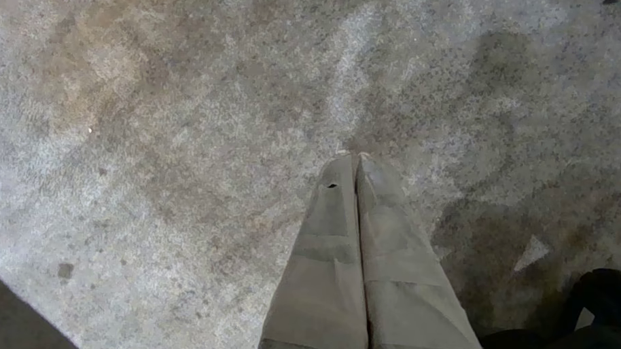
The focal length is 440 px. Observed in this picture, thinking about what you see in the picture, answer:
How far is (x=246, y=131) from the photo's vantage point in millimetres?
484

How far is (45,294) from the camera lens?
534 mm

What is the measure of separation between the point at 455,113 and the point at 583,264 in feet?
0.78

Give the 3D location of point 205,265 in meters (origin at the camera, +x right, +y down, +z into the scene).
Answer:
(-0.125, 0.108, 0.518)

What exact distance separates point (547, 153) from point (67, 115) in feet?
1.74

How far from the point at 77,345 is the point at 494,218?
1.758ft

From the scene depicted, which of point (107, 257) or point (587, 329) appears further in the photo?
point (107, 257)

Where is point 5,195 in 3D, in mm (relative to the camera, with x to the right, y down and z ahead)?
(-357, 25, 509)

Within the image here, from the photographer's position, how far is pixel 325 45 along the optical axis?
1.520 ft

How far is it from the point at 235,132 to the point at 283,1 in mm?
145

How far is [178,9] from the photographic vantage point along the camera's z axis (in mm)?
460

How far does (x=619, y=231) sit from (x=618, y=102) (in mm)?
148

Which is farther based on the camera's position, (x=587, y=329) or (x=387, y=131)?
(x=387, y=131)

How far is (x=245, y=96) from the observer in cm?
47.6

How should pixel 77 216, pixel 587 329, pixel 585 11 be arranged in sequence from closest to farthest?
pixel 587 329, pixel 585 11, pixel 77 216

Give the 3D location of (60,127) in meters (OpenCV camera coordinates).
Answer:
(-0.279, -0.053, 0.490)

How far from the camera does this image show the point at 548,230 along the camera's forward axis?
499mm

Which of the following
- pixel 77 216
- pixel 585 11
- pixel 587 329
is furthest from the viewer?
pixel 77 216

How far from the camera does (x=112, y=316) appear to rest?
0.54 metres

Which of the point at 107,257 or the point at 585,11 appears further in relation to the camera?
the point at 107,257

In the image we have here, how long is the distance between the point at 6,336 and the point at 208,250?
0.29 m

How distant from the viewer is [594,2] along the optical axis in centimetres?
44.7

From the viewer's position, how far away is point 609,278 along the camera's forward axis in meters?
0.46
